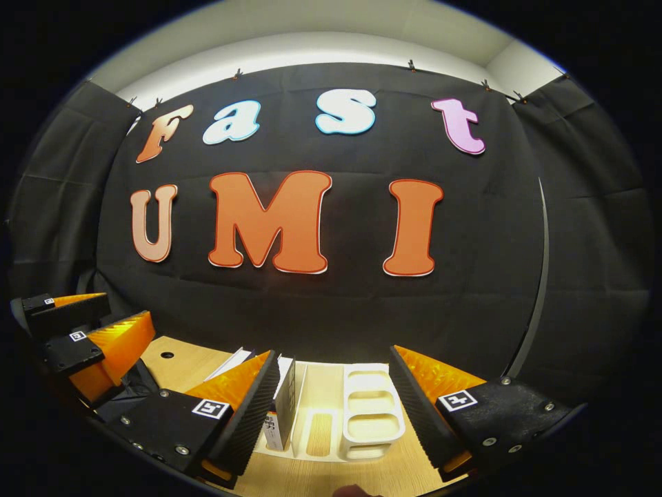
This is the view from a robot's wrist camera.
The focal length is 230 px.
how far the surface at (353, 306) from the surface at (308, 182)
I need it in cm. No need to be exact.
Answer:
Approx. 40 centimetres
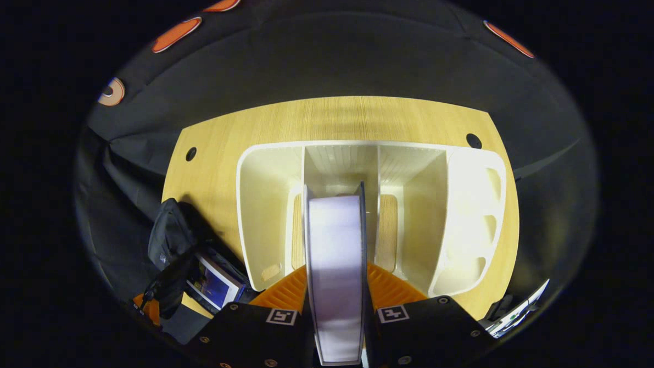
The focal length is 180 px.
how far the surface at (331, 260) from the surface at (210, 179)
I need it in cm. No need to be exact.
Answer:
Approx. 44 centimetres
